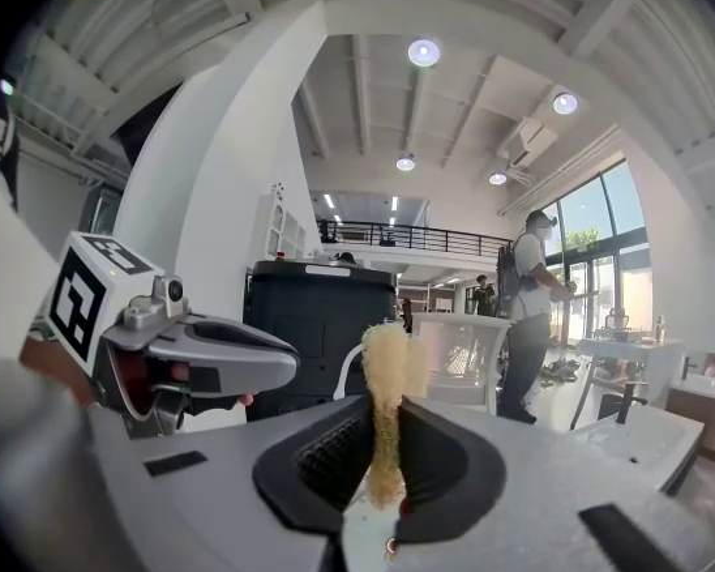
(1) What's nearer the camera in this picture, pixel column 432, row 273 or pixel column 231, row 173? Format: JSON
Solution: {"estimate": "pixel column 231, row 173"}
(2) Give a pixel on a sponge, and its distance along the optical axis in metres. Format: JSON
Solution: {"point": [389, 362], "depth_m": 0.09}
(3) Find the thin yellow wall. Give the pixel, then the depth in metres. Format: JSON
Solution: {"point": null, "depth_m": null}
